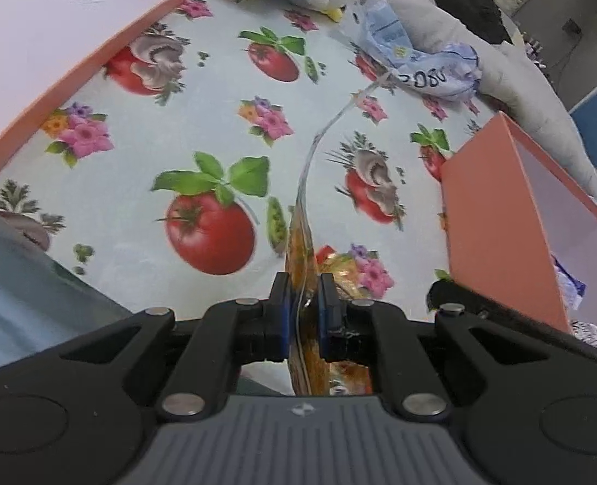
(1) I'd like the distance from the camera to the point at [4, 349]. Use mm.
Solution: 175 mm.
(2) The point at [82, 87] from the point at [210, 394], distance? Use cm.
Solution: 30.4 cm.
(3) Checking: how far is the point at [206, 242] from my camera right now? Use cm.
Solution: 28.0 cm.
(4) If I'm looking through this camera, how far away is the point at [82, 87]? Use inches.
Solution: 11.0 in.
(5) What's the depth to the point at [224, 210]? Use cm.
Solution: 30.3 cm.
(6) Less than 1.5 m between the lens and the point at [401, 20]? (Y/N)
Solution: Y.
